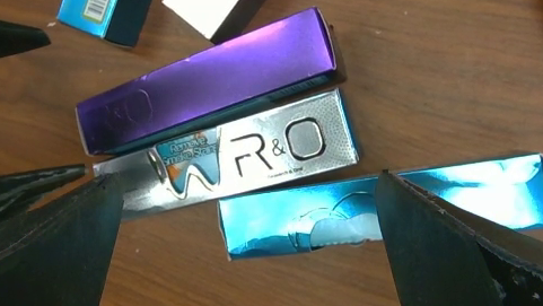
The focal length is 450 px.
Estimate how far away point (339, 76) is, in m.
0.286
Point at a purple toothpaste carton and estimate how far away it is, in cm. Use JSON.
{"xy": [236, 78], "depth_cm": 28.2}
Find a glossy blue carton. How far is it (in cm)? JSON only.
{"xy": [509, 191], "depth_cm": 23.2}
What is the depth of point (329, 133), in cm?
27.2
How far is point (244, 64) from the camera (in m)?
0.280
